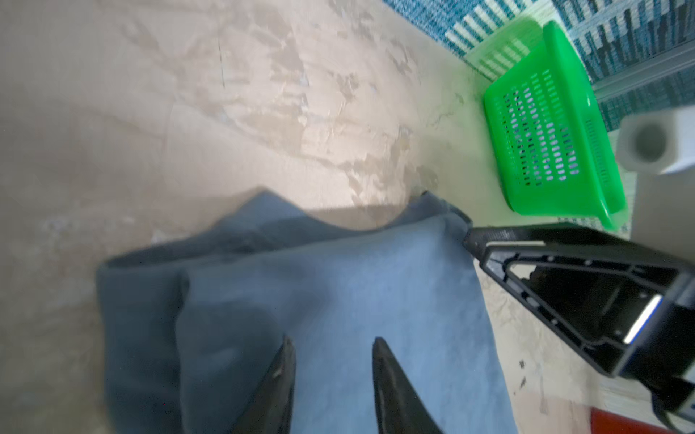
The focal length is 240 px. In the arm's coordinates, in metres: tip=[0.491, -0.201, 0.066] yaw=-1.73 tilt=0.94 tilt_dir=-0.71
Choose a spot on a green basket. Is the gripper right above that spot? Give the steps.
Green basket: at (556, 160)
Going straight down, the gripper lands at: (302, 340)
Gap right in the picture ≈ 0.326 m
Gap up in the picture ≈ 0.163 m
Picture right, in the arm's axes = (cos(yaw), sin(yaw)) = (cos(-1.73), sin(-1.73)) = (-0.159, -0.987)
Picture up, in the arm's axes = (-sin(yaw), cos(yaw)) = (0.987, -0.159)
Move = gap right · picture right + gap up · picture up = 0.326 · (-0.159, -0.987) + 0.163 · (0.987, -0.159) = (0.109, -0.348) m
Target = tip + move = (0.491, -0.201) + (0.109, -0.348) = (0.600, -0.549) m
Distance to move = √(0.109² + (-0.348)²) = 0.365 m
Lined up (within 0.02 m)? 0.365 ≥ 0.02, so no
